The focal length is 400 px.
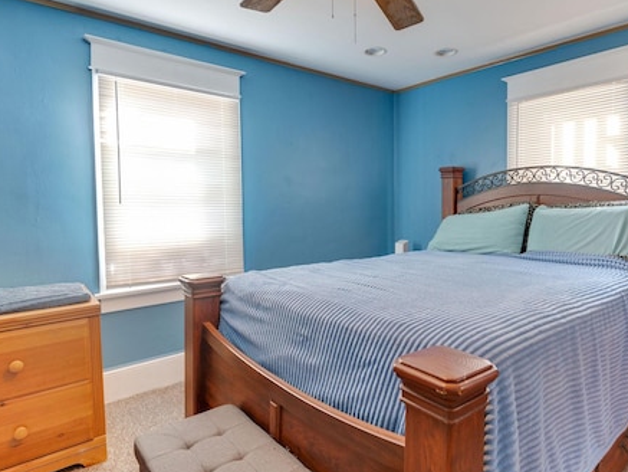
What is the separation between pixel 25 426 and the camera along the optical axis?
2.02 meters

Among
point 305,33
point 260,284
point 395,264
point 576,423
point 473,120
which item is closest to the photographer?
point 576,423

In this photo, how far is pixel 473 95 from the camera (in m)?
3.42

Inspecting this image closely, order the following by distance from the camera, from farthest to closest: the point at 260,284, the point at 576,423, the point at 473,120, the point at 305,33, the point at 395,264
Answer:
the point at 473,120 → the point at 305,33 → the point at 395,264 → the point at 260,284 → the point at 576,423

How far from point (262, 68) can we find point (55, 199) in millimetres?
1767

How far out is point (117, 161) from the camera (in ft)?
9.21

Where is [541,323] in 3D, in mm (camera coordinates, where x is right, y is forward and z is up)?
(708, 1151, -270)

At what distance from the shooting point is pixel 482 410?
2.56 feet

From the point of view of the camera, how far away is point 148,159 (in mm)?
2906

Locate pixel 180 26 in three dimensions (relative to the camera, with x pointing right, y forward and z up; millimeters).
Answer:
(-890, 2845, 1439)

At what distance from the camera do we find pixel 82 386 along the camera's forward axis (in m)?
2.13

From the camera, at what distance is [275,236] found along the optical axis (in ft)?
11.6

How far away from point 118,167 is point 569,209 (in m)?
3.03

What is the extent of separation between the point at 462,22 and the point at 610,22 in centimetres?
100

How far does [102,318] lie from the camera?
2.84 meters

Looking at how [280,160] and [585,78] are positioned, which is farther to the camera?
[280,160]

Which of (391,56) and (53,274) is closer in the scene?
(53,274)

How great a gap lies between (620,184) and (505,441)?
244 centimetres

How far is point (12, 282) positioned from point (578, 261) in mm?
3315

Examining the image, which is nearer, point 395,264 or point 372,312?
point 372,312

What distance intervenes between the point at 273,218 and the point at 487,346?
2669 millimetres

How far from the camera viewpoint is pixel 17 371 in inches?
78.4

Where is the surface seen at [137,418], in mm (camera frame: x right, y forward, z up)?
(-1023, 2583, -1079)
